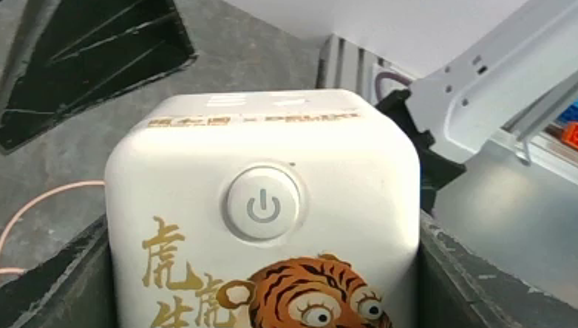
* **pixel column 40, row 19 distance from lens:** 20.4 centimetres
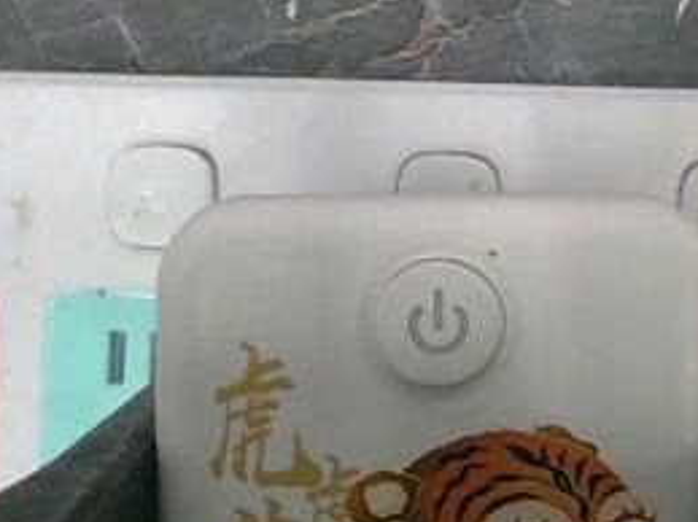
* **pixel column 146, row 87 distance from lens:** 17.7 centimetres
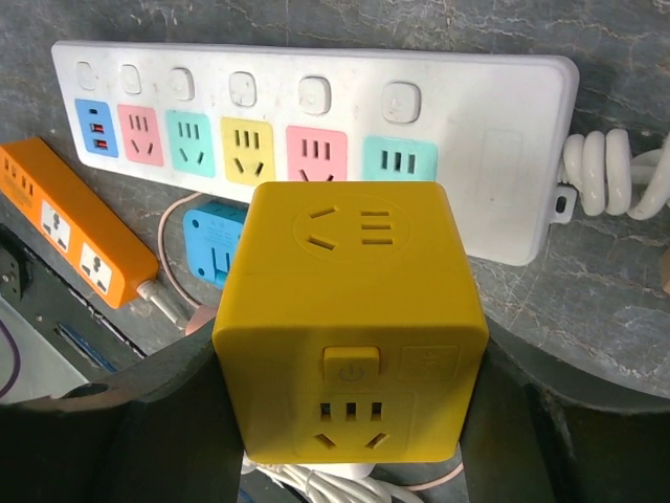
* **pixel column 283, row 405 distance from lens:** 10.6 centimetres
